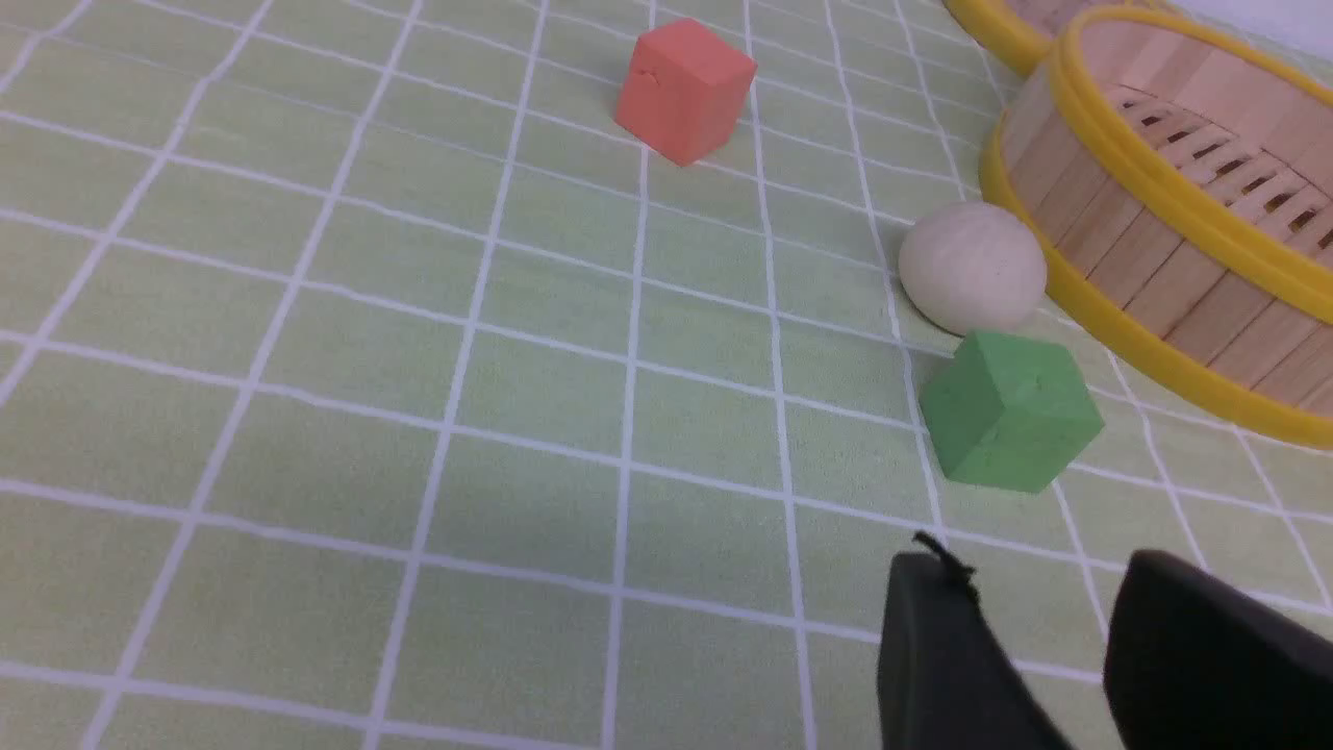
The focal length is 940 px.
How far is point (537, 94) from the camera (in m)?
0.357
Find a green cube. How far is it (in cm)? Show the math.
Pixel: (1009, 411)
Endpoints: (918, 398), (1102, 427)
Apparent size = sqrt((1102 - 918)^2 + (427 - 398)^2) = 186 px
Actual size ≈ 5.6 cm
Distance from the camera = focal length * actual size / apparent size = 940 * 5.6 / 186 = 28.3 cm
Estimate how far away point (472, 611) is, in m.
0.215
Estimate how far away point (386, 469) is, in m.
0.232
